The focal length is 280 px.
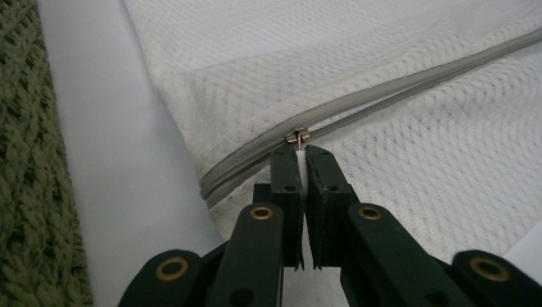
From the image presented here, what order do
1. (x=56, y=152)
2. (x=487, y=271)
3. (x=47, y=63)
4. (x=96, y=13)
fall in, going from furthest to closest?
(x=96, y=13) → (x=47, y=63) → (x=56, y=152) → (x=487, y=271)

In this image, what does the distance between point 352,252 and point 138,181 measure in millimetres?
108

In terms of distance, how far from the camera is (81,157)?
0.140 meters

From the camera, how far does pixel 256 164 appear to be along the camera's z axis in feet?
0.373

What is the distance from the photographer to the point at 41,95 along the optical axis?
139 mm

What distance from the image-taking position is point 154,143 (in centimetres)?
14.9

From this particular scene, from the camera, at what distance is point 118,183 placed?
0.133 metres

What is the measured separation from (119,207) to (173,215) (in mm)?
25

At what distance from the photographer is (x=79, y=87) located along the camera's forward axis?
169mm

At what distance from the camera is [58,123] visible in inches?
5.68

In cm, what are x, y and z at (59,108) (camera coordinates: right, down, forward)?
(-12.2, -2.6, 15.8)

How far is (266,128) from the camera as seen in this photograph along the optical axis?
4.20 inches

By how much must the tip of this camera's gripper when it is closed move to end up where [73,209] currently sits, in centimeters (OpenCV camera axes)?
(-9.3, 1.6, 0.3)

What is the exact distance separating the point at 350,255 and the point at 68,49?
0.222m

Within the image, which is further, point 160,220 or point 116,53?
point 116,53

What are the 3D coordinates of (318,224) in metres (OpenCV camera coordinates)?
(0.013, 0.020, 0.078)

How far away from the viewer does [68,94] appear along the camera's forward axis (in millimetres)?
165

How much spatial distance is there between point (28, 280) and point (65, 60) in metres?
0.161

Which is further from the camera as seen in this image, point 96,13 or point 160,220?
point 96,13

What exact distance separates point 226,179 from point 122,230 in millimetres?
54

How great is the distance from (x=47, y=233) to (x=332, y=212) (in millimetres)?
93

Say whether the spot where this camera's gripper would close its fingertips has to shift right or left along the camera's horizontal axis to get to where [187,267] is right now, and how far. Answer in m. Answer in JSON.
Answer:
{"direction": "left", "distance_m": 0.027}

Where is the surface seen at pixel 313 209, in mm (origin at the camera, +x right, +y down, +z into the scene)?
(13, 17, 83)

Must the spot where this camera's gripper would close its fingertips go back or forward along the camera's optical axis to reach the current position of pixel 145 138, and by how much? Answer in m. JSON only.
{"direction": "forward", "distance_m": 0.037}

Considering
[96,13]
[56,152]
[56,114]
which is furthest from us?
[96,13]

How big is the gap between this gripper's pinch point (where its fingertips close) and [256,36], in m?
0.143

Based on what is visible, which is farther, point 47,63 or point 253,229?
point 47,63
